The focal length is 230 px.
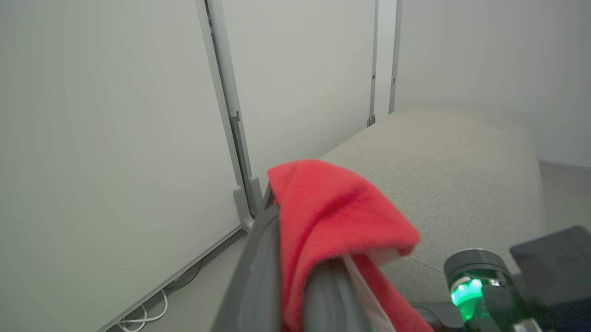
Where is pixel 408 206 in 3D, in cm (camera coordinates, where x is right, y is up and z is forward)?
(23.6, -10.0, 46.3)

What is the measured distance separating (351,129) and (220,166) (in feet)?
2.728

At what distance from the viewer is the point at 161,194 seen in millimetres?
595

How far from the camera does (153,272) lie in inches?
24.70

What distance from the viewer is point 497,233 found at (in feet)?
1.249

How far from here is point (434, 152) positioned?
674mm

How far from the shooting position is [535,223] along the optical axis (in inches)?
16.00

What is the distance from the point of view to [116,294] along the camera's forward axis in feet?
1.847

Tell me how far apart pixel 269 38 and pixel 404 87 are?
35.06 inches

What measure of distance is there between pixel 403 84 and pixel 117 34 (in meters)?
1.289

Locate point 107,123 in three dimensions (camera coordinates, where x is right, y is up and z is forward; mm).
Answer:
(-406, 75, 473)

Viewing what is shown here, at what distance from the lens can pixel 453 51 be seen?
3.386ft

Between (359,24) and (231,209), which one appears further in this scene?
(359,24)

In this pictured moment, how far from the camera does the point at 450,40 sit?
3.345ft

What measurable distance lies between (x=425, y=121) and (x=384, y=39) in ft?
1.785

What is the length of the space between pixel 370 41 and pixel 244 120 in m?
0.893

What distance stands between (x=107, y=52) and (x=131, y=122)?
0.488 feet

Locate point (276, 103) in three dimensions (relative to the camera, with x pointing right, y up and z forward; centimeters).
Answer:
(-6.8, 20.0, 82.1)

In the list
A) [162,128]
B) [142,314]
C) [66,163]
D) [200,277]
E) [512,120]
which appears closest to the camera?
[66,163]

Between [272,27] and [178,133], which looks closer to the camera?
[178,133]

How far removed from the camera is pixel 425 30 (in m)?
1.078

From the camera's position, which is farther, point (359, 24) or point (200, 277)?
point (359, 24)

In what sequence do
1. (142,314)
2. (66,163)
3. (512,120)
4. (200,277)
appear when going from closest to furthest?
(66,163) → (142,314) → (200,277) → (512,120)
